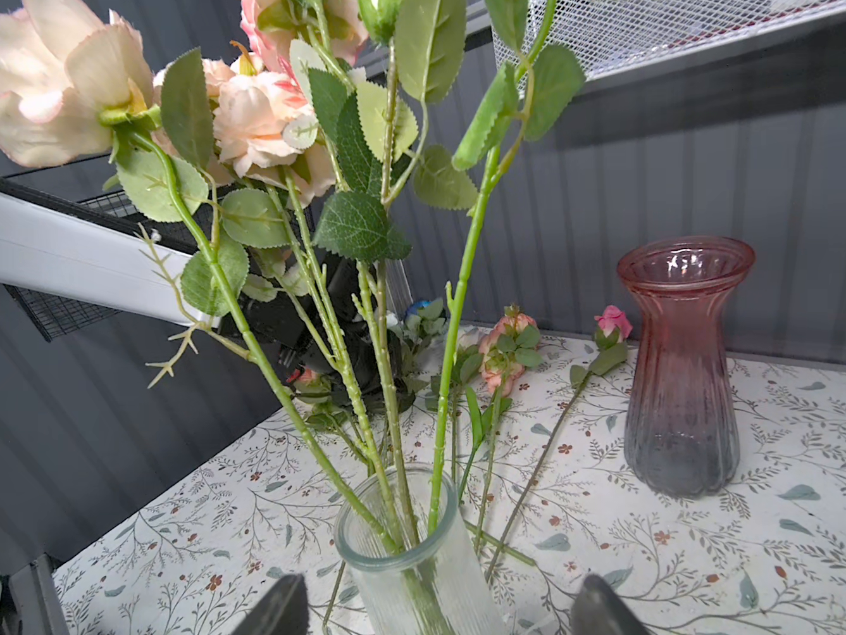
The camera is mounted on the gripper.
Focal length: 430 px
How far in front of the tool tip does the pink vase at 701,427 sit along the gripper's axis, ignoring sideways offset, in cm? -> About 24.3 centimetres.
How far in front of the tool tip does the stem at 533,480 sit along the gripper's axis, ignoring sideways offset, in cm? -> About 30.1 centimetres.
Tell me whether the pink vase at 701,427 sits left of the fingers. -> nope
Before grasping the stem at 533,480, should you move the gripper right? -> yep
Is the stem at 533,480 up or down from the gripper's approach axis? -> Down.
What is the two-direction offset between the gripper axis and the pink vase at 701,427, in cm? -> Right 23.2 centimetres, then down 13.3 centimetres.
